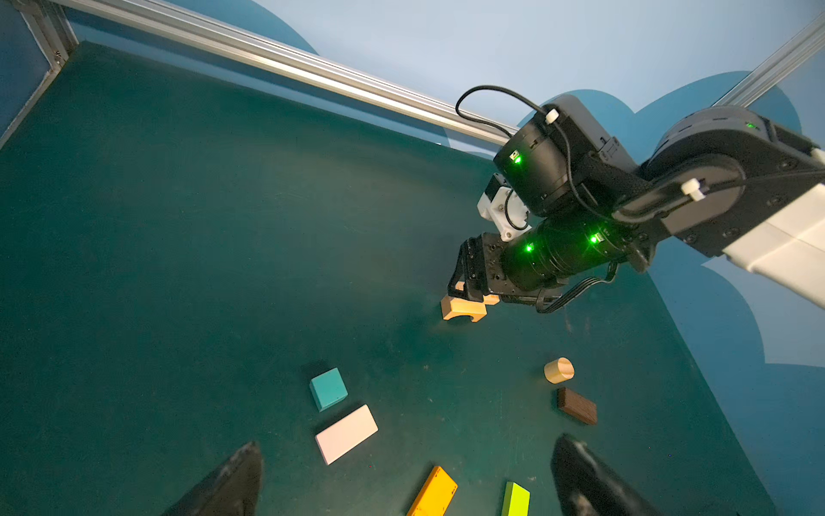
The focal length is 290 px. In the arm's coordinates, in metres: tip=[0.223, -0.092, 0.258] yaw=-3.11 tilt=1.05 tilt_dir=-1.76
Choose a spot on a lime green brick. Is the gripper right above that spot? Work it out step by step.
Lime green brick: pixel (517, 495)
Where the gripper would land: (316, 466)
Error right in the image ≈ 0.233 m
Error up in the image ≈ -0.029 m
Image right, in the arm's axes = (cos(yaw), sin(yaw)) = (cos(-3.11), sin(-3.11)) = (-1.000, -0.032)
Image up, in the arm's axes = (-sin(yaw), cos(yaw)) = (0.032, -1.000)
Move = error right × image right + error up × image up = 0.233 × (-1.000, -0.032) + (-0.029) × (0.032, -1.000) = (-0.234, 0.022) m
Goal = tip + move = (0.223, -0.092) + (-0.234, 0.022) = (-0.011, -0.070) m
Distance to move = √((-0.234)² + 0.022²) = 0.235 m
Lined up (within 0.02 m)? 0.235 ≥ 0.02, so no
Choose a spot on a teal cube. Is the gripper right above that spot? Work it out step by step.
Teal cube: pixel (328, 388)
Where the gripper would land: (316, 466)
Error right in the image ≈ 0.000 m
Error up in the image ≈ 0.065 m
Image right, in the arm's axes = (cos(yaw), sin(yaw)) = (cos(-3.11), sin(-3.11)) = (-1.000, -0.032)
Image up, in the arm's axes = (-sin(yaw), cos(yaw)) = (0.032, -1.000)
Move = error right × image right + error up × image up = 0.000 × (-1.000, -0.032) + 0.065 × (0.032, -1.000) = (0.002, -0.065) m
Goal = tip + move = (0.223, -0.092) + (0.002, -0.065) = (0.225, -0.157) m
Distance to move = √(0.002² + (-0.065)²) = 0.065 m
Lined up (within 0.02 m)? 0.065 ≥ 0.02, so no
